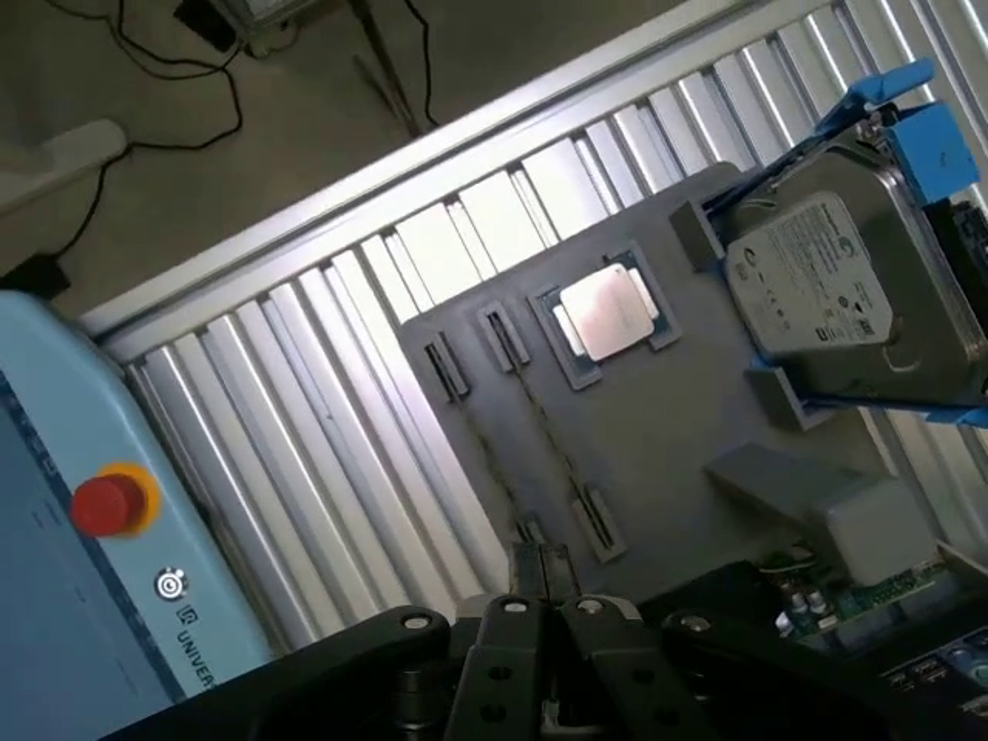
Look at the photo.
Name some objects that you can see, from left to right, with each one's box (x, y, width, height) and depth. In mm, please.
1. gray plastic block: [670, 201, 56, 71]; 303 mm
2. gray plastic block: [705, 443, 232, 142]; 193 mm
3. silver hard drive: [718, 127, 270, 279]; 229 mm
4. gray plastic block: [746, 367, 89, 65]; 304 mm
5. green circuit board: [760, 545, 185, 94]; 286 mm

